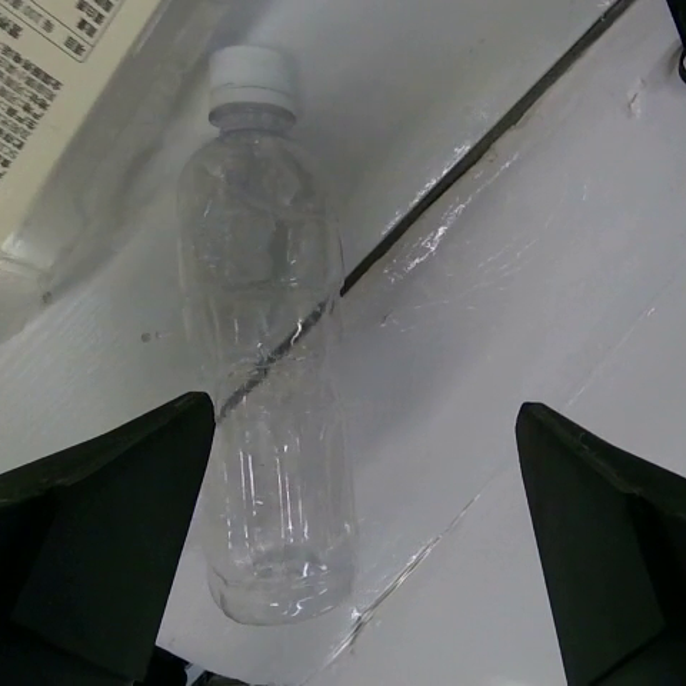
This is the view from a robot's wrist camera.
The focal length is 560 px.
Input: Relative to the white cap at <249, 75>, is a leftward gripper move in the camera view a move away from or toward it?
Output: toward
Input: Sweeping left in the camera image, does the gripper travel toward or away from the white cap at <249, 75>?
Output: toward
